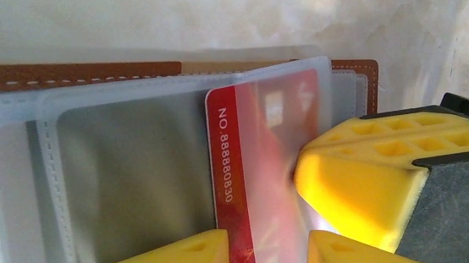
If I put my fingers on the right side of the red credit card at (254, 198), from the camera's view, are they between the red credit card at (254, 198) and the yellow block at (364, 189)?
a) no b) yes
b
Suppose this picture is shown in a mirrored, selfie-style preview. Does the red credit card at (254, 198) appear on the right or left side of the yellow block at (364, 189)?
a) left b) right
b
